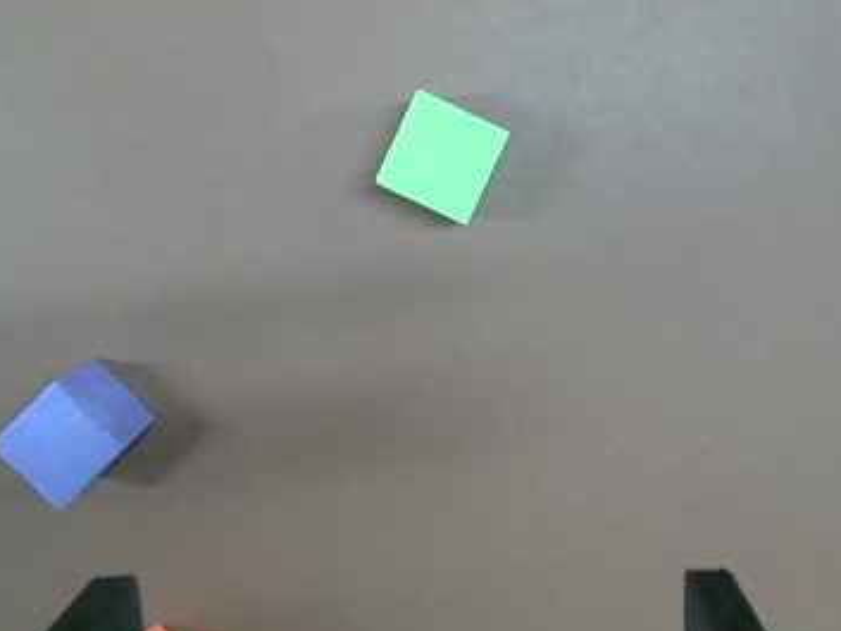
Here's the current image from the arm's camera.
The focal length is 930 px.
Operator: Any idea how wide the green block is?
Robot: about 6.3 cm
